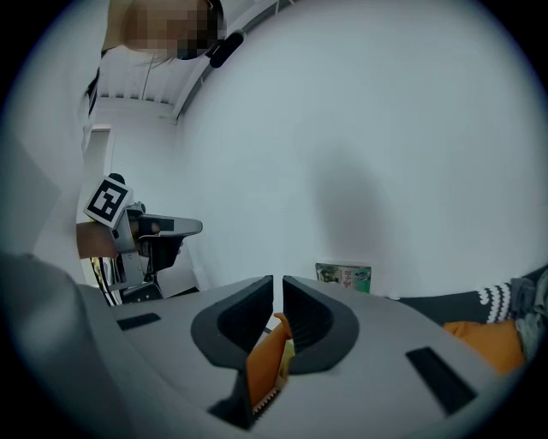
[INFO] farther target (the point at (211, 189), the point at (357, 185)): the point at (211, 189)
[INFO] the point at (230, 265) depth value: 40 inches
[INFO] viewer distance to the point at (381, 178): 14 inches
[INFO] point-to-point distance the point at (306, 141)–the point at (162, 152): 84 inches
